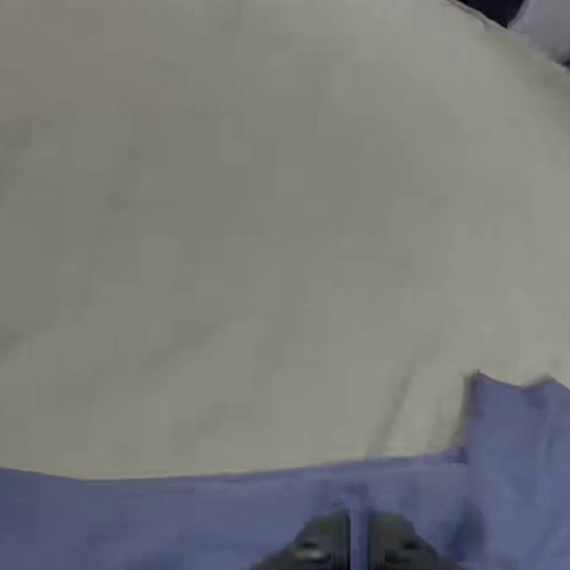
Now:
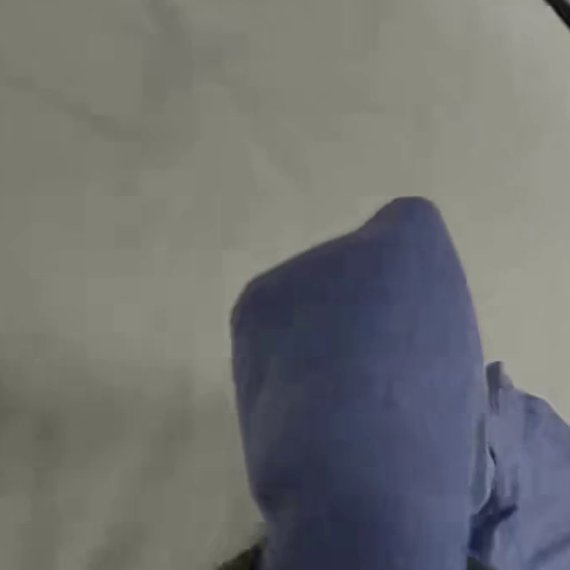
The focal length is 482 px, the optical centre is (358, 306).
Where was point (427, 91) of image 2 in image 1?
[142, 84]
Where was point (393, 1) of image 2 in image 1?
[104, 13]
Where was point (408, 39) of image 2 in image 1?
[119, 42]
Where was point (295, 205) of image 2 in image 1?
out of view
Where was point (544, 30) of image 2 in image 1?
out of view
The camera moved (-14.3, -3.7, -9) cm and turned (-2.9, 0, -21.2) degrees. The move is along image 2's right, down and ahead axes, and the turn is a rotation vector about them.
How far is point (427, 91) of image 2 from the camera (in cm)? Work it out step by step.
Match in image 1: (142, 84)
Lens distortion: too large to triangulate
Depth ≈ 38.3 cm
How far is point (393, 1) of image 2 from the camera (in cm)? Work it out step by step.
Match in image 1: (104, 13)
Lens distortion: too large to triangulate
Depth ≈ 40.2 cm
